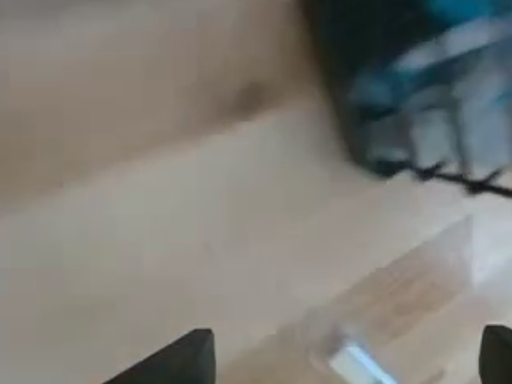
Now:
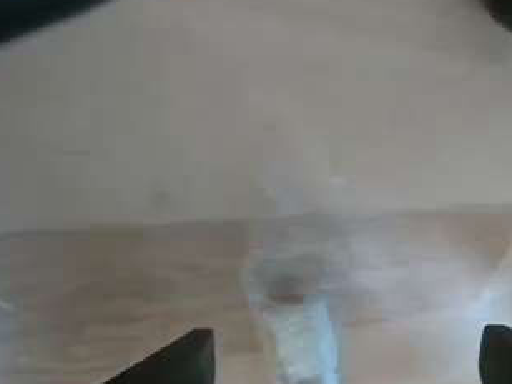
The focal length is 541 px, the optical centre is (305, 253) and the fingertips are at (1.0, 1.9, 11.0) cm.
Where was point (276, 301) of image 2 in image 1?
[326, 356]
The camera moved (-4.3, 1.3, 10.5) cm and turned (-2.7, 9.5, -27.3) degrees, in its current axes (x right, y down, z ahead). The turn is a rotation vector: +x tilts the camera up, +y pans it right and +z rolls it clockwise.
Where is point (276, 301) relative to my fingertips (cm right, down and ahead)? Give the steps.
In image 1: (326, 356)
Lens distortion: small
Without the rotation = (326, 356) rotated by (2.7, -9.5, 27.3) degrees = (195, 309)
Disparity in x = 195 − 276 = -81 px
Pixels from centre = 195 − 305 = -110 px
Depth = (focal length × move right − pixels from centre × move ahead) / disparity = (541 × (-4.3) − (-110) × 10.5) / (-81) = (-2326.3 − (-1155)) / (-81) = -1171.3 / (-81) = 14.5 cm
Right of the camera = (x − centre x) × depth / focal length = (276 − 305) × 14.5 / 541 = -0.8 cm
Down from the camera = (y − centre y) × depth / focal length = (301 − 253) × 14.5 / 541 = 1.3 cm
Offset = (right, down, depth) − fingertips = (-0.8, 1.3, 14.5) − (1.0, 1.9, 11.0) = (-1.8, -0.6, 3.5) cm
Between the fingers? no
